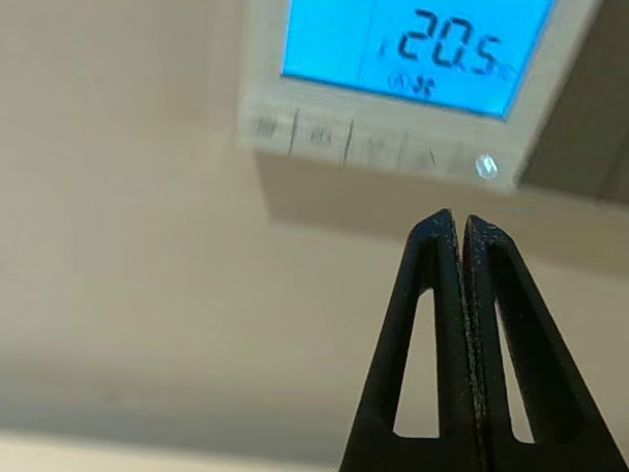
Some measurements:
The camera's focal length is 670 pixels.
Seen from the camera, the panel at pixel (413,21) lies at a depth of 171 millimetres.
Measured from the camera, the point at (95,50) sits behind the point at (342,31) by 30 millimetres.
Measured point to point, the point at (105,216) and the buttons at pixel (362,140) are 105 millimetres apart.
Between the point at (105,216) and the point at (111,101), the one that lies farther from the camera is the point at (105,216).
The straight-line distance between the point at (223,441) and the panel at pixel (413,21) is 244 millimetres.
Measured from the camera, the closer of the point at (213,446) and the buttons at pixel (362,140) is the buttons at pixel (362,140).
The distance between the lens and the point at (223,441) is 343 millimetres.
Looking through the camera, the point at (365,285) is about 261 millimetres away.
